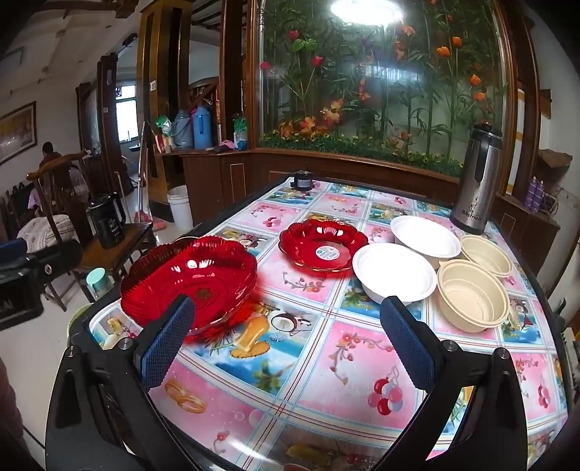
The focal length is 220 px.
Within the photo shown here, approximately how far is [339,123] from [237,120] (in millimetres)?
701

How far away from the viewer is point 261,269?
1.200 feet

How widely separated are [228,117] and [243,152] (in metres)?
0.33

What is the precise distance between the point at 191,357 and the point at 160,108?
2.22 m

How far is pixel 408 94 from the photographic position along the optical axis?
1007mm

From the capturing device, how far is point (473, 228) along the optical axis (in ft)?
1.52

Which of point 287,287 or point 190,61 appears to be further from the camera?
point 190,61

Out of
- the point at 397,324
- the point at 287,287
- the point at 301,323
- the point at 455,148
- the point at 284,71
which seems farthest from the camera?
the point at 284,71

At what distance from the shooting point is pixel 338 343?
0.794 ft

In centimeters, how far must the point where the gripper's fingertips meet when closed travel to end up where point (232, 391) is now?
14.6

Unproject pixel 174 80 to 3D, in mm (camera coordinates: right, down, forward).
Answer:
(-1123, -1554, 1604)

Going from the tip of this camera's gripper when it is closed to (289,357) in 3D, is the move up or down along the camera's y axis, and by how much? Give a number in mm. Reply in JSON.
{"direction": "down", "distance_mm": 100}

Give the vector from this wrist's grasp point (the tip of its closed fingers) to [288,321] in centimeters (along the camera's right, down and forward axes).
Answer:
(0.0, 7.2, 14.5)

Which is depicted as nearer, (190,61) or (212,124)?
(212,124)

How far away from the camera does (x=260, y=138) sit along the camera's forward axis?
1522 mm

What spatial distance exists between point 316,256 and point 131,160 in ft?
14.44

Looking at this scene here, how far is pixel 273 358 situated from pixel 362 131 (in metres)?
1.40

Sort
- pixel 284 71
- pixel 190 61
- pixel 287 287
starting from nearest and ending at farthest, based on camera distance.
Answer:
1. pixel 287 287
2. pixel 284 71
3. pixel 190 61

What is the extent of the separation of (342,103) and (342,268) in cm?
124.8

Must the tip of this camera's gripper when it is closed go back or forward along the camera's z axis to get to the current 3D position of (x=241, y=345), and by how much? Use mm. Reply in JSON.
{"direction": "forward", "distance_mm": 110}

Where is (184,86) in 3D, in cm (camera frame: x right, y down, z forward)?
(-104.4, -152.5, 171.4)

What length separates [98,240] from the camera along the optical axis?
2.953 ft

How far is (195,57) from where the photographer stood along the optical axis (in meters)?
1.77

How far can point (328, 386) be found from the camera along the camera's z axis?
193mm

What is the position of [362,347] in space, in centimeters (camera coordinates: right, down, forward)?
(9.0, 13.3, 23.4)

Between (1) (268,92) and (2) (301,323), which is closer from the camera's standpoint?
(2) (301,323)

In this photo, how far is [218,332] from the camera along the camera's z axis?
0.833 ft
